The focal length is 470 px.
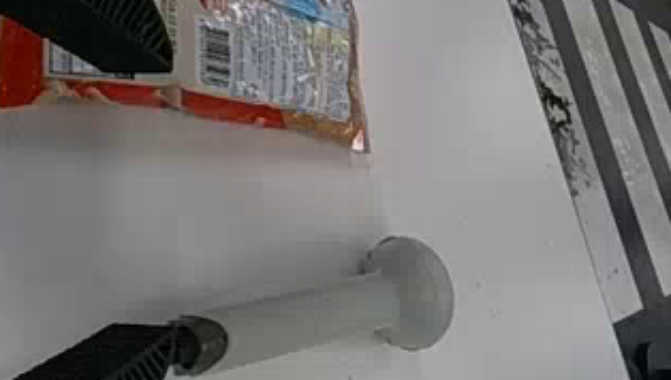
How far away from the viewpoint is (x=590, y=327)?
48.3 centimetres

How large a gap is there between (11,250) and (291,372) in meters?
0.154

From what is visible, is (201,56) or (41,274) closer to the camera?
(41,274)

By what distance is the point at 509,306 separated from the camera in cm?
41.1

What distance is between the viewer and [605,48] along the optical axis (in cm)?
321.3

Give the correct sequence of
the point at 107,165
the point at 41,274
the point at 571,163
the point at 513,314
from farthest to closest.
1. the point at 571,163
2. the point at 513,314
3. the point at 107,165
4. the point at 41,274

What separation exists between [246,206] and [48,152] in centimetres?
10.7

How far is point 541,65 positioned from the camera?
8.113ft

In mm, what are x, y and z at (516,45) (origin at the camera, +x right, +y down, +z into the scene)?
(226, -180, 575)

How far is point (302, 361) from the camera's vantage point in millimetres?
274

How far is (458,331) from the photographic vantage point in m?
0.362

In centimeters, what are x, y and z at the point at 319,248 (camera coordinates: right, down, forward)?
(-1.0, 3.9, 30.7)

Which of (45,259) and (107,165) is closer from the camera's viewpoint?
(45,259)

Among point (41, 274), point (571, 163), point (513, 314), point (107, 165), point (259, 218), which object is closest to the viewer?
point (41, 274)

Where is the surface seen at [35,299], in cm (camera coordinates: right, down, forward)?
(-13.2, 4.9, 20.6)

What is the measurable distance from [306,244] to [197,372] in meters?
0.120

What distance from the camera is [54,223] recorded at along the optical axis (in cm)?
22.0

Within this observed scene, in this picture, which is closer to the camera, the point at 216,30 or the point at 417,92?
the point at 216,30

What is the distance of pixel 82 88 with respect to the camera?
223 mm

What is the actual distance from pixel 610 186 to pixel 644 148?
2.742ft

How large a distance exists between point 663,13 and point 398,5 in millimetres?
5665

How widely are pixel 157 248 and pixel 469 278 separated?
0.839ft

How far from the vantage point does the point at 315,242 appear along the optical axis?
1.006ft
